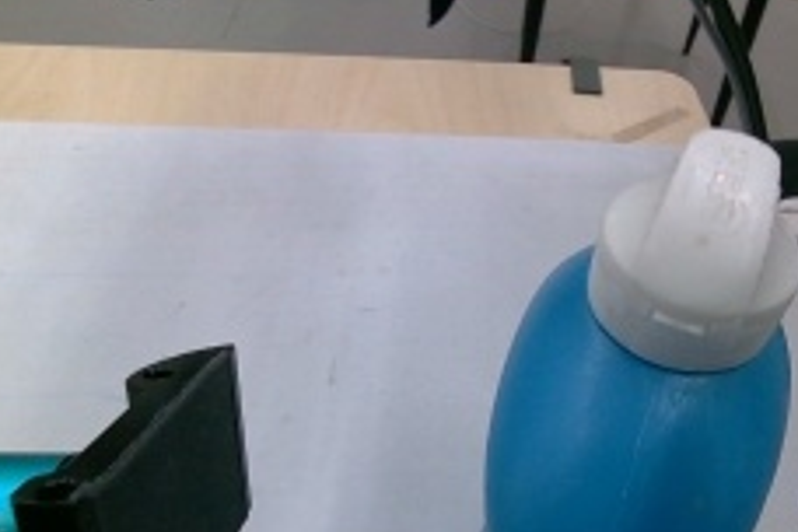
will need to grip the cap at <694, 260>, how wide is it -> 3.0 cm.
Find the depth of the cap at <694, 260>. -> 10.9 cm.
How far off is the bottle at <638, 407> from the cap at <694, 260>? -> 2.5 cm.
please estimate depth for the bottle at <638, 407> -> 12.0 cm.
